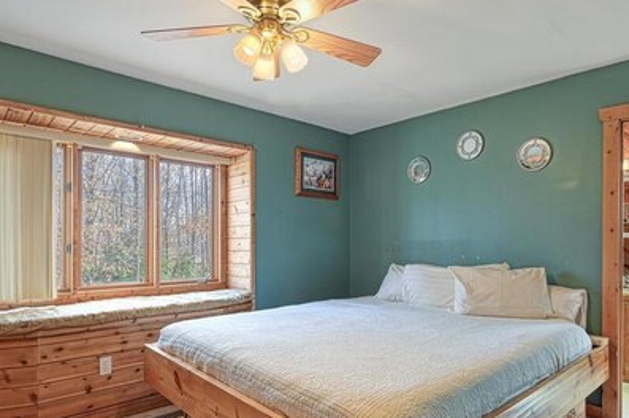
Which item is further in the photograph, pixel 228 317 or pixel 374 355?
pixel 228 317

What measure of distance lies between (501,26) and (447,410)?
6.84ft

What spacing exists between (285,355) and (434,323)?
3.70 feet

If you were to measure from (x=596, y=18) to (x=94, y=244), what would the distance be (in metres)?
3.62

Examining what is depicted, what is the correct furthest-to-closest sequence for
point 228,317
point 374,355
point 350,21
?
point 228,317
point 350,21
point 374,355

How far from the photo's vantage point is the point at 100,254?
3.32 metres

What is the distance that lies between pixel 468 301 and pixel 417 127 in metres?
1.88

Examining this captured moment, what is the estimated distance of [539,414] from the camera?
5.81ft

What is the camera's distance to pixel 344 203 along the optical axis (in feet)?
15.3

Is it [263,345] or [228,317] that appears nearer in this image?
[263,345]

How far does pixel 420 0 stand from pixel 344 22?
0.43 metres

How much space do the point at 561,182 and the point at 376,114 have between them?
1.80 metres

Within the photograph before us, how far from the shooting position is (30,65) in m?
2.84

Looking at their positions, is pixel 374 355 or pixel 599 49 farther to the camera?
pixel 599 49

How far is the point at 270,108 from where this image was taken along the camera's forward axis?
12.9ft

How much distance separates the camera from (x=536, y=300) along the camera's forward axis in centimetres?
273

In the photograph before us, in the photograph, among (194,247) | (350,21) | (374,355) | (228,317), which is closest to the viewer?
(374,355)

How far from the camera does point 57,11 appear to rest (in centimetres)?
241

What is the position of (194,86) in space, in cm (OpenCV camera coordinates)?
(-93, -94, 345)

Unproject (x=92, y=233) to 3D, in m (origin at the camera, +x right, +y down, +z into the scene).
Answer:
(-1.68, 0.21, 3.30)

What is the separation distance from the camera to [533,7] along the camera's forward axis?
2.17 metres

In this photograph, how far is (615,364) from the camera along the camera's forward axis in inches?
99.0

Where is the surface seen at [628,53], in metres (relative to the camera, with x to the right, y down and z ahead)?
(2.02, -0.99, 2.62)
